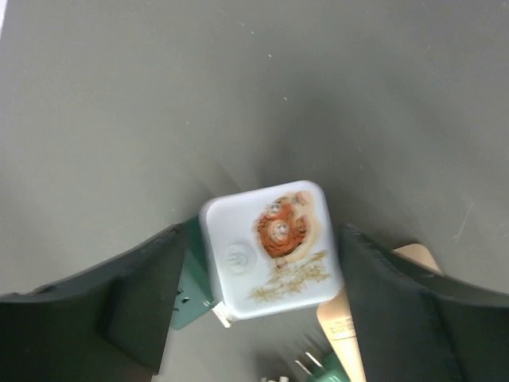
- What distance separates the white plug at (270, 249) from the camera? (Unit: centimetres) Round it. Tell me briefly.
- The range from the camera to the white plug at (270, 249) is 14 cm.
